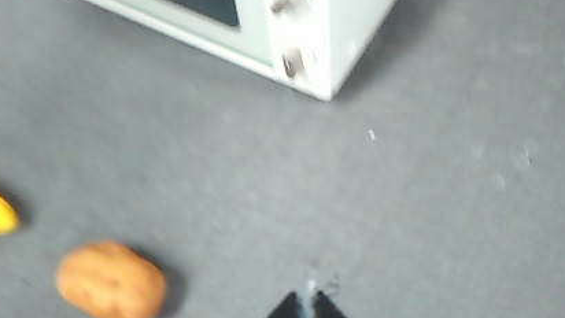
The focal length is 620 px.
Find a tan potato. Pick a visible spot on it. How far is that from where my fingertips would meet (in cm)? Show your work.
Where the fingertips would meet: at (308, 306), depth ≈ 13.4 cm
Tan potato: at (103, 278), depth ≈ 49.8 cm
Ahead = object depth - fingertip depth = 49.8 - 13.4 = 36.4 cm
Right of the fingertips ≈ -16.5 cm
Down from the fingertips ≈ 4.8 cm
Total distance = sqrt(ahead^2 + right^2 + down^2) = sqrt(36.4^2 + (-16.5)^2 + 4.8^2) = 40.3 cm
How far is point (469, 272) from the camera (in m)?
0.548
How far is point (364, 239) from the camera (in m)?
0.568
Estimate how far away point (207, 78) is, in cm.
66.3
